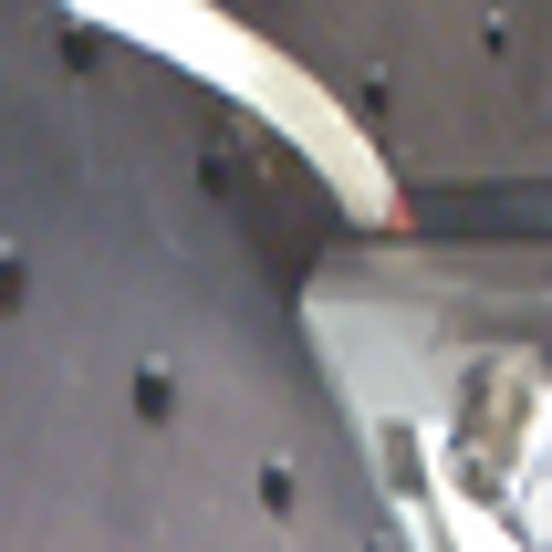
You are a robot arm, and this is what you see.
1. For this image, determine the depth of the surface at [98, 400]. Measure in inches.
I'd say 5.2 in.
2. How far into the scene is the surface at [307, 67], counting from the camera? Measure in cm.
The surface at [307, 67] sits about 15.6 cm away.
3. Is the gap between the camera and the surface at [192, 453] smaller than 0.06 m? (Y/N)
N.
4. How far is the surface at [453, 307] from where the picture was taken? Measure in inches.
I'd estimate 4.9 in.
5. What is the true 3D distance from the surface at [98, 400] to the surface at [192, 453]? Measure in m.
I'd say 0.015 m.
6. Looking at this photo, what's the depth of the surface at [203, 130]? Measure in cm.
Close to 14.3 cm.
